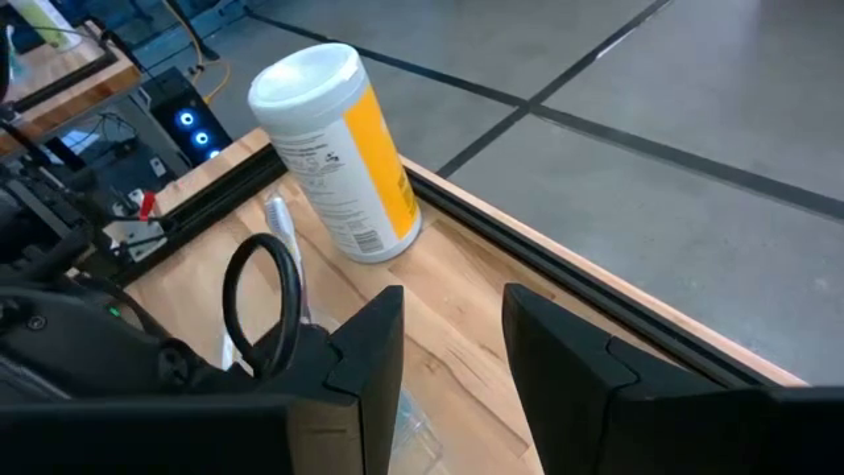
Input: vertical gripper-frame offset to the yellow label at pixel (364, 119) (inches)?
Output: 0.7 up
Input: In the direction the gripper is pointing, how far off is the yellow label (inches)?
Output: 11.6
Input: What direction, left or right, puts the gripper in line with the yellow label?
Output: left
